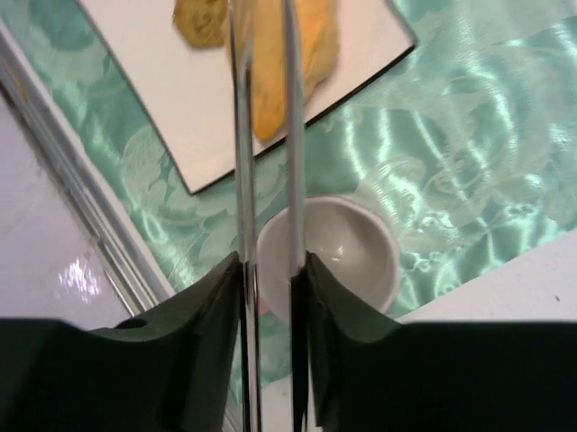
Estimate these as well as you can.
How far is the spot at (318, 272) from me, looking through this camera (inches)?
It's about 4.7 inches away.

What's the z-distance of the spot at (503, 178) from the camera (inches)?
Its depth is about 10.4 inches.

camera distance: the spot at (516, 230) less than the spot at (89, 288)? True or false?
True.

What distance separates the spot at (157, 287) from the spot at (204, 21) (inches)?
Straight line: 9.7 inches.

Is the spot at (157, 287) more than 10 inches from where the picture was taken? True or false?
True.

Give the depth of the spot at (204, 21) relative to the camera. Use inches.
10.9 inches, roughly.

